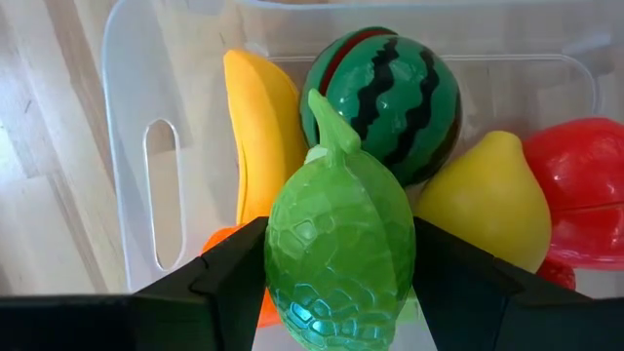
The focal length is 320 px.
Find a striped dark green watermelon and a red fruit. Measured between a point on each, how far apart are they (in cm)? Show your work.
Striped dark green watermelon: at (386, 83), depth ~ 10.4 cm
Red fruit: at (575, 151), depth ~ 10.8 cm
Difference across the image ~ 7.0 cm
Depth difference = 10.8 - 10.4 = 0.4 cm
Total distance = sqrt(difference across the image**2 + depth difference**2) = sqrt(7.0**2 + 0.4**2) = 7.0 cm
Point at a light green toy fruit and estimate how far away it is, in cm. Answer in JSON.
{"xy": [341, 244], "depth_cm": 7.7}
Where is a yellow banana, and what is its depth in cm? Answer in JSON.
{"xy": [263, 94], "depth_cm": 12.6}
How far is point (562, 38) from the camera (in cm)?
14.5
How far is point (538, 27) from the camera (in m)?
0.146
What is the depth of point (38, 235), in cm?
20.1
